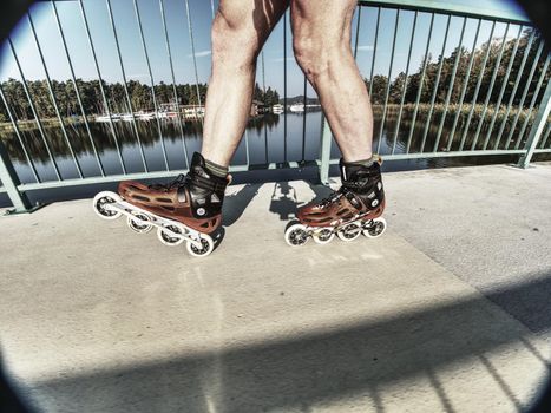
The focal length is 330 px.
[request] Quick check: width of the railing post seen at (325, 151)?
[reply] about 4.4 cm
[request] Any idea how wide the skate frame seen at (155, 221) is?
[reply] about 2.8 cm
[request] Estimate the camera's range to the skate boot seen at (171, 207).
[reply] about 87.0 cm
